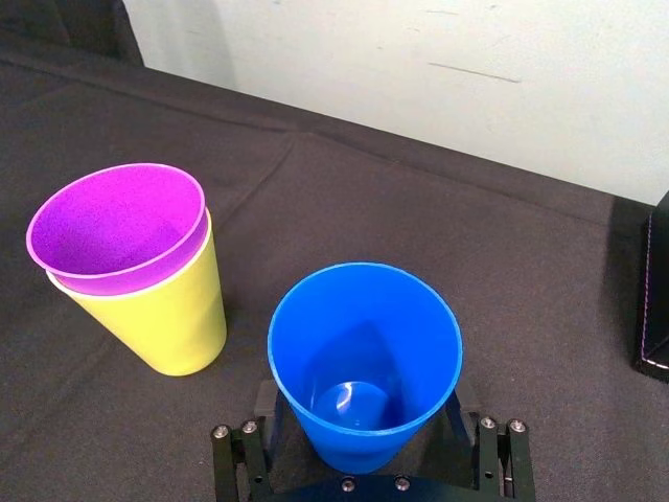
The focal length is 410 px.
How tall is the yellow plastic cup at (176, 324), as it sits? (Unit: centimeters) 8 centimetres
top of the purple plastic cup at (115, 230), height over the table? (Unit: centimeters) 9 centimetres
